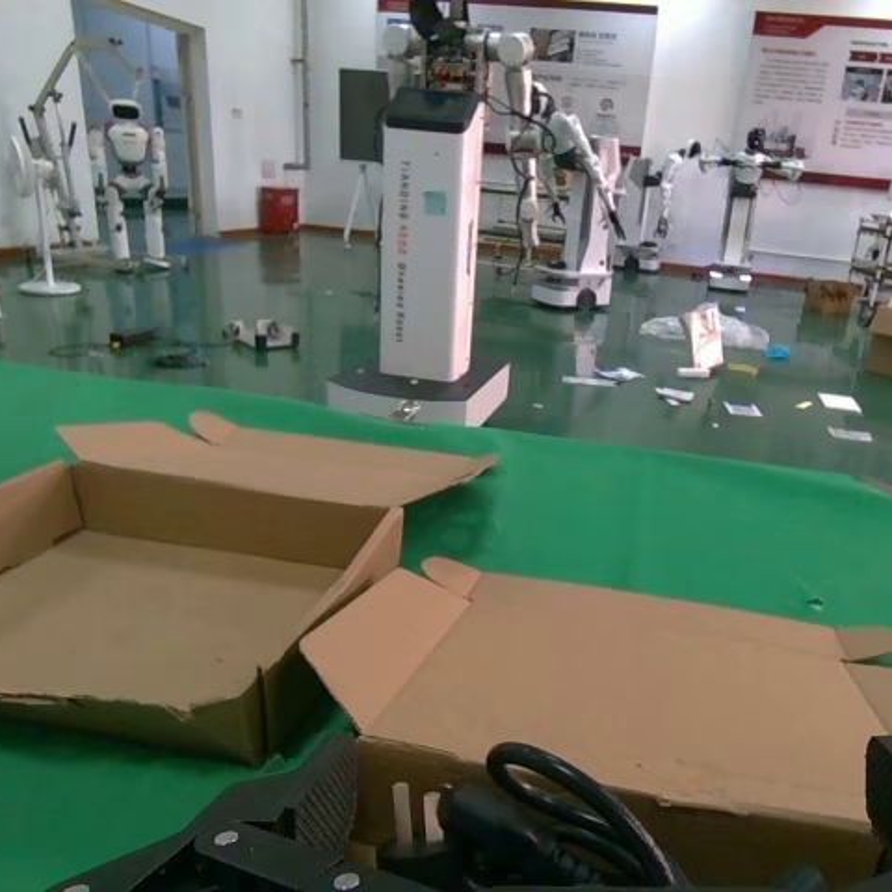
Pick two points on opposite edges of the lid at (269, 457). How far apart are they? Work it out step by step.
Physical size ≈ 30.1 cm
Edges: (64, 427), (452, 484)
Size in pixels = √((452 − 64)² + (484 − 427)²) = 392 px
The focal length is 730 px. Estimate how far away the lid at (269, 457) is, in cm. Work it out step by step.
Distance = focal length × physical size / size in pixels = 730 × 30.1 / 392 = 56.1 cm
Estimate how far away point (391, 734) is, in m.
0.299
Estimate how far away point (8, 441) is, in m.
0.647
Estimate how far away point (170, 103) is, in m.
5.894
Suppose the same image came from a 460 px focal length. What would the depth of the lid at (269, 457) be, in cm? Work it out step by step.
Distance = focal length × physical size / size in pixels = 460 × 30.1 / 392 = 35.3 cm
